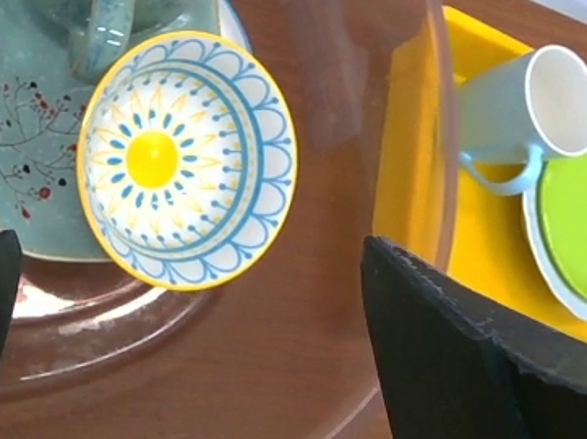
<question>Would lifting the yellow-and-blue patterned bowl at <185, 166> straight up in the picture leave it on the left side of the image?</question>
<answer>Yes.</answer>
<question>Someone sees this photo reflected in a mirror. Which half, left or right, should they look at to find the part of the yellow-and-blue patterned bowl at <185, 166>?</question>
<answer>Right.</answer>
